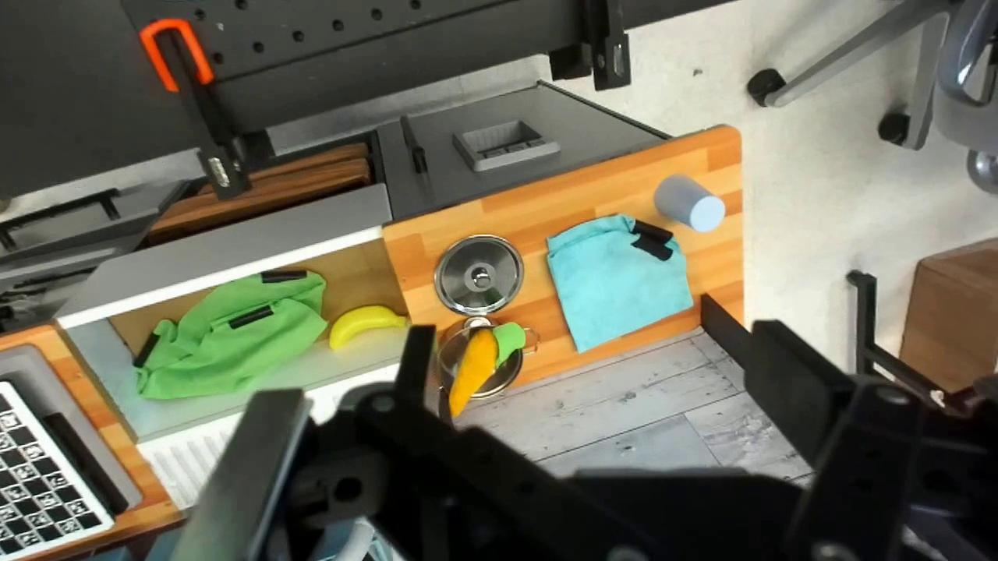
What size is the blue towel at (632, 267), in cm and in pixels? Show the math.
True size ≈ 15.0 cm
Edge pixels: (558, 297), (679, 249)
Size in the image = sqrt((679 - 558)^2 + (297 - 249)^2) = 130 px
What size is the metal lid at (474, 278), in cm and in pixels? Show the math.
True size ≈ 9.9 cm
Edge pixels: (447, 306), (509, 244)
Size in the image = sqrt((509 - 447)^2 + (306 - 244)^2) = 88 px
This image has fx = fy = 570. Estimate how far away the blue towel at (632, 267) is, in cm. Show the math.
Depth = focal length * true size / size in the image = 570 * 15.0 / 130 = 65.8 cm
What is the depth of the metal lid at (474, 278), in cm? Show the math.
Depth = focal length * true size / size in the image = 570 * 9.9 / 88 = 64.1 cm
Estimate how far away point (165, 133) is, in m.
0.382
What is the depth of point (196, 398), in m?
0.673
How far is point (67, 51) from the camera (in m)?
0.351
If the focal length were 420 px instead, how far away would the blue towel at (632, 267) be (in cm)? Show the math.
Depth = focal length * true size / size in the image = 420 * 15.0 / 130 = 48.5 cm
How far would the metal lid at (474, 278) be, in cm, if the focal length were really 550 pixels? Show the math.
Depth = focal length * true size / size in the image = 550 * 9.9 / 88 = 61.9 cm
